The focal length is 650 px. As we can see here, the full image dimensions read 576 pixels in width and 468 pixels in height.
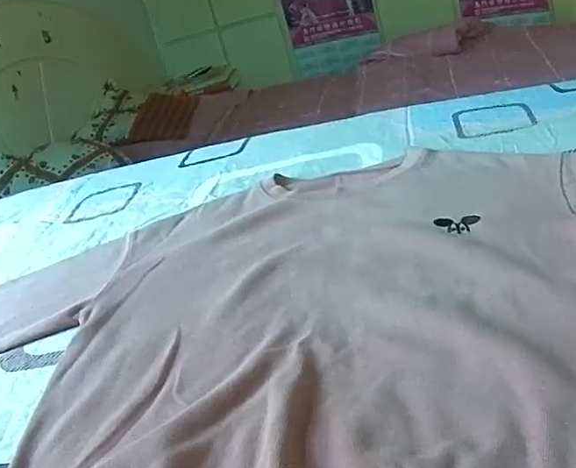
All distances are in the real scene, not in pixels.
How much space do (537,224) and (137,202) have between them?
0.563m

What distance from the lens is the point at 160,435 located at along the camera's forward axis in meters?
0.447

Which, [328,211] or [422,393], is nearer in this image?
[422,393]

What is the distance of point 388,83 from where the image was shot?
1935mm

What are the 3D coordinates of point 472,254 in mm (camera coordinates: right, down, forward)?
(160, 16, 557)

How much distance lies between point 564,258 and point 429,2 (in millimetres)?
2438

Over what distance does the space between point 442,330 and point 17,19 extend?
73.23 inches

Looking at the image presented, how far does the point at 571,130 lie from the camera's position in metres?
0.748

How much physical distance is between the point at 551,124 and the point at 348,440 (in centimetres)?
55.3

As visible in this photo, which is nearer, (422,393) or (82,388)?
(422,393)

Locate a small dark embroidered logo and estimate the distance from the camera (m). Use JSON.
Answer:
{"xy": [456, 226], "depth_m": 0.615}

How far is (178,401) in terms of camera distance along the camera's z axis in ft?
1.614

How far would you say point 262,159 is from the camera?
0.927 m

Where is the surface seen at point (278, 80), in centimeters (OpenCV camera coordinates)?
(-5.5, -70.7, 296.3)

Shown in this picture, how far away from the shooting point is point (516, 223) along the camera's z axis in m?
0.586

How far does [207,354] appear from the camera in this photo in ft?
1.775

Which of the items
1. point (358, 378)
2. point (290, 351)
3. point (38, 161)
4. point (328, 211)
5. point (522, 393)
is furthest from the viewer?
point (38, 161)

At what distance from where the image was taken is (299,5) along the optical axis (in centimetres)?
279.4
